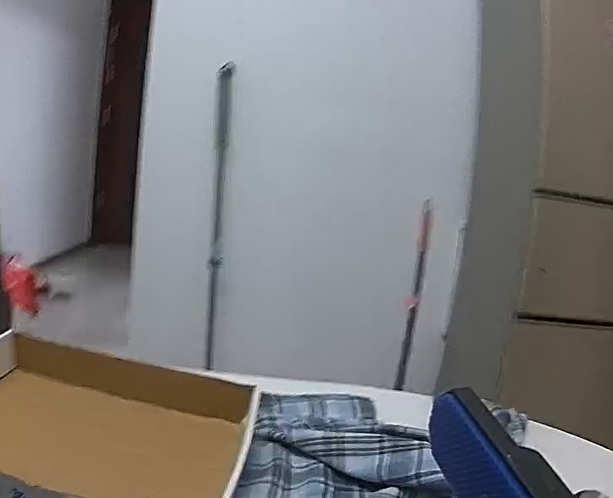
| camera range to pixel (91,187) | 13 ft |
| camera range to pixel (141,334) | 5 ft |
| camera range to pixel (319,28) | 5 ft |
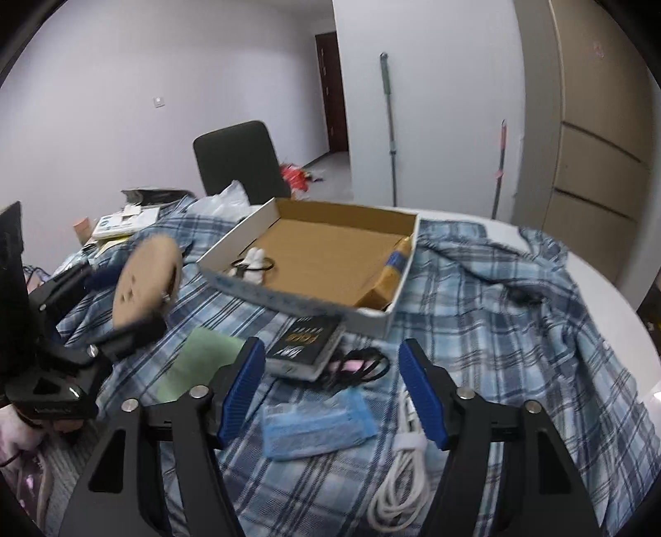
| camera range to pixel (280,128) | 9 ft |
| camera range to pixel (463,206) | 4 ft |
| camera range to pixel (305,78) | 9 ft |
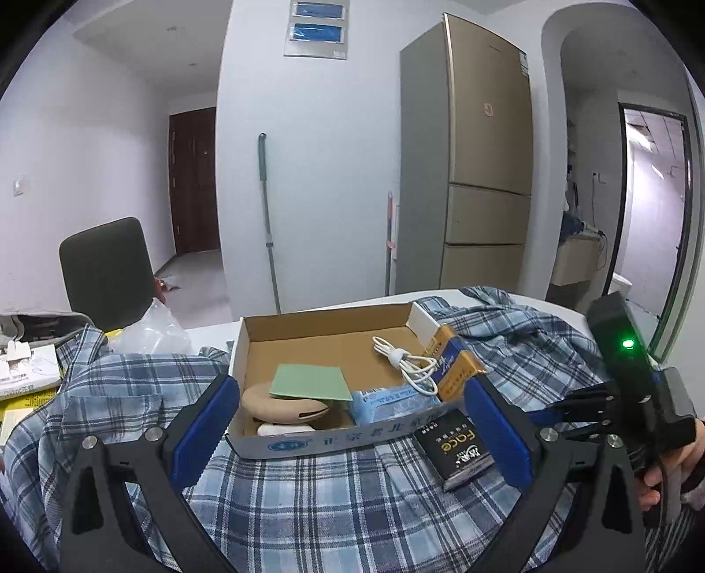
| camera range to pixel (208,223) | 11 ft |
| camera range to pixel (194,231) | 11 ft |
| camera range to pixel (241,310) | 5 ft |
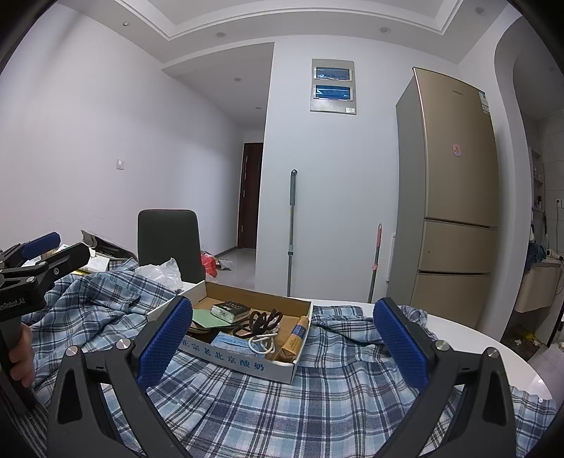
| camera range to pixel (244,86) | 7 ft |
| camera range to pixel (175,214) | 3 ft |
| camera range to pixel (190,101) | 7 ft |
